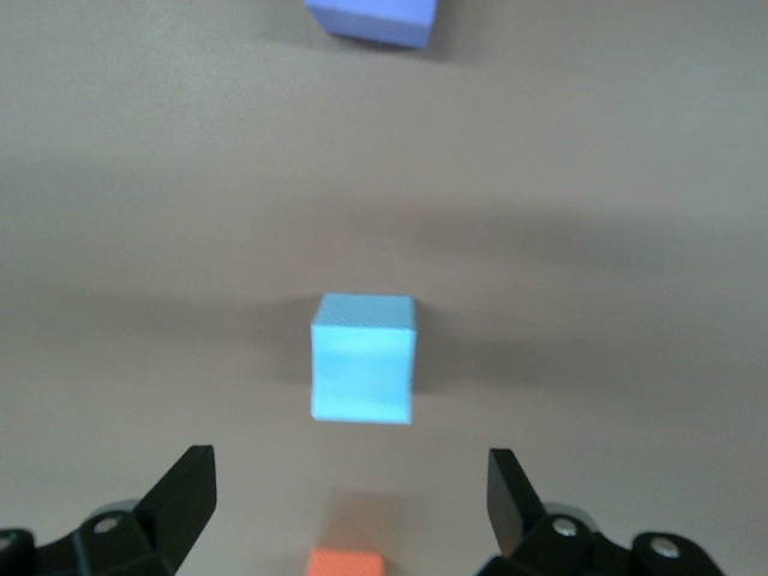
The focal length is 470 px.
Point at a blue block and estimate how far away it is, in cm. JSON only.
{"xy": [363, 358], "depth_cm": 26.7}
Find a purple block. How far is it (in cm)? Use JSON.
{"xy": [373, 19], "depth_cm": 22.5}
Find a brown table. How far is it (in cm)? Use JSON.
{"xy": [625, 240], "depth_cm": 30.8}
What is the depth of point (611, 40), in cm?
27.1
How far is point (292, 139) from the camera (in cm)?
29.2
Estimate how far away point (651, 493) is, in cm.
37.0
